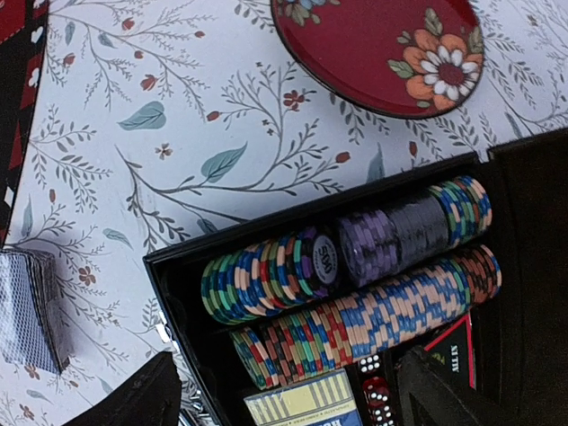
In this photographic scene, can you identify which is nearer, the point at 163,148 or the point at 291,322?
the point at 291,322

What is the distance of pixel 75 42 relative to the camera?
16.9cm

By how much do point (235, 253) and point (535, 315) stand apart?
0.20 meters

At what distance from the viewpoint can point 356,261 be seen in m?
0.14

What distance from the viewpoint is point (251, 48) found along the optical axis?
17.9 cm

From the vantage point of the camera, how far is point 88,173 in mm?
175

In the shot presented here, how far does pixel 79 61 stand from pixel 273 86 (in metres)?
0.15

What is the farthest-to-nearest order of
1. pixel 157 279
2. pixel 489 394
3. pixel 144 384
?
pixel 489 394 → pixel 157 279 → pixel 144 384

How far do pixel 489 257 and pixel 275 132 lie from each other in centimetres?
15.1

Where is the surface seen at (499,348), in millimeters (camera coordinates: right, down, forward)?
(150, 94, 162)

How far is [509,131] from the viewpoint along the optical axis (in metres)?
0.19

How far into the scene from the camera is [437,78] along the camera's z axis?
0.18m

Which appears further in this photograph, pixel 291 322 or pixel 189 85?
pixel 189 85

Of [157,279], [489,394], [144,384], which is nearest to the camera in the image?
[144,384]

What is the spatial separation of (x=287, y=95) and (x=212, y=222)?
9.1cm

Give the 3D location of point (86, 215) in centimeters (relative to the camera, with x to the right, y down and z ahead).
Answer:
(-13.2, 0.2, 17.6)

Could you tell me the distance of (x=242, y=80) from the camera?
18.0 cm

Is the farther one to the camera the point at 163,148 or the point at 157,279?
the point at 163,148

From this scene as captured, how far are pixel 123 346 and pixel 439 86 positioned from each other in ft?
0.93

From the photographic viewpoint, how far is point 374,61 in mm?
177

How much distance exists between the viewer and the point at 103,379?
181 mm

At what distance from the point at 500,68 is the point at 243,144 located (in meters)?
0.22

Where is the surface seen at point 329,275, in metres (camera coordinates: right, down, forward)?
(0.023, 0.032, 0.155)
